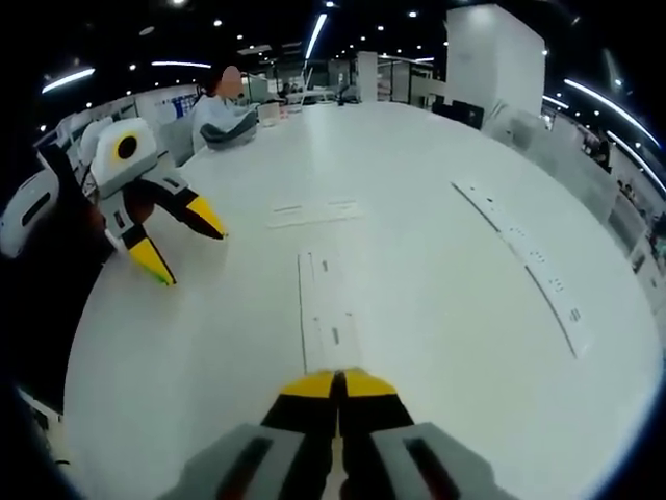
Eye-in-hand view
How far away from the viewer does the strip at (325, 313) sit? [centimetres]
15.3cm

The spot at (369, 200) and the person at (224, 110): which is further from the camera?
the person at (224, 110)

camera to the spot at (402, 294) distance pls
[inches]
6.4in

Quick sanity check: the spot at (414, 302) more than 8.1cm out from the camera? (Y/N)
Y

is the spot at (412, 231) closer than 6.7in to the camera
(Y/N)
N

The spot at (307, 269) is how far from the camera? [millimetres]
183mm

